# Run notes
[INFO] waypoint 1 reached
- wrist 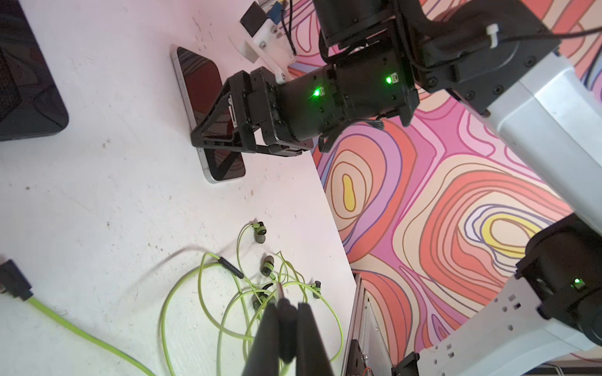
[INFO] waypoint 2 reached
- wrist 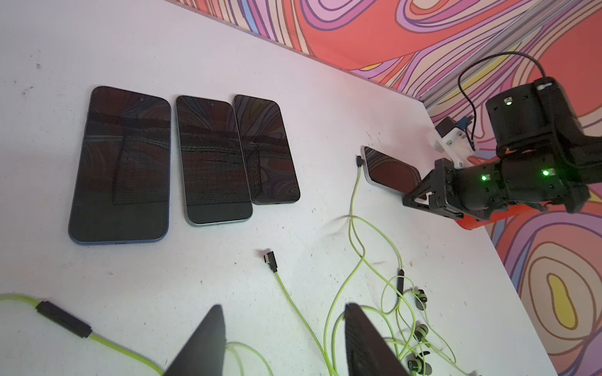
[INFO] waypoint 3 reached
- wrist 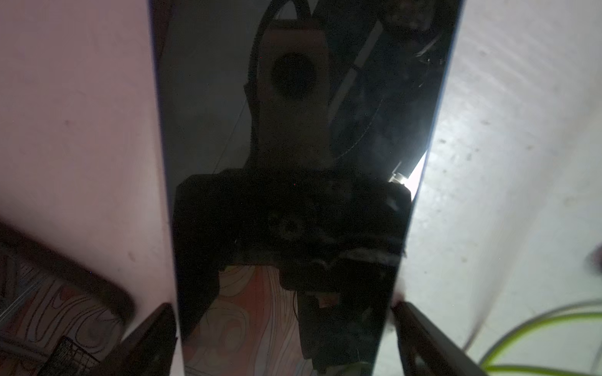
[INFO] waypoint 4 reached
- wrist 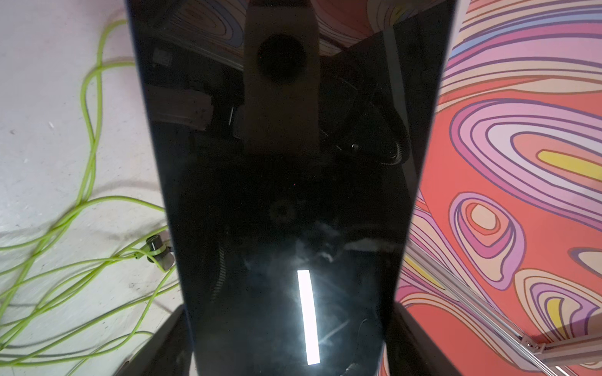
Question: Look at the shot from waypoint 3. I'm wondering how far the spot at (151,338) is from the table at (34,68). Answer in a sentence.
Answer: The table at (34,68) and the spot at (151,338) sit about 8.0 cm from each other.

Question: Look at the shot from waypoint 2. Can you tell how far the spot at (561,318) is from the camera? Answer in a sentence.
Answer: The spot at (561,318) is at a depth of 55.5 cm.

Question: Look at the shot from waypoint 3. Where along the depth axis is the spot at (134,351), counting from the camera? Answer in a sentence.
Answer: Looking through the camera, the spot at (134,351) is about 7.1 cm away.

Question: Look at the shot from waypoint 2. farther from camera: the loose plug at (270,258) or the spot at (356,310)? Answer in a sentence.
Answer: Looking at the loose plug at (270,258) and the spot at (356,310), the one further back is the loose plug at (270,258).

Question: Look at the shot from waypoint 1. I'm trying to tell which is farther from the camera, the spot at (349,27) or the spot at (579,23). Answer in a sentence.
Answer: Of the spot at (349,27) and the spot at (579,23), the one with the larger depth is the spot at (579,23).

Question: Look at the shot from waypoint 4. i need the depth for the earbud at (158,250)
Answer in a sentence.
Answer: The picture puts the earbud at (158,250) at a depth of 18.8 cm.

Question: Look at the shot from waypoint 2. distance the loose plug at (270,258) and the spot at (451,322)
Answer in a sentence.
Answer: The distance separating the loose plug at (270,258) and the spot at (451,322) is roughly 31.1 cm.

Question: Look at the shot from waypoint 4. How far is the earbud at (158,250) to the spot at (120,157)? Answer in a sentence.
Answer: The 3D distance between the earbud at (158,250) and the spot at (120,157) comes to 7.8 cm.

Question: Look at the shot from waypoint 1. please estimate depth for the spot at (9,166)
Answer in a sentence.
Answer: From the look of it, the spot at (9,166) is 12.9 cm from the camera.

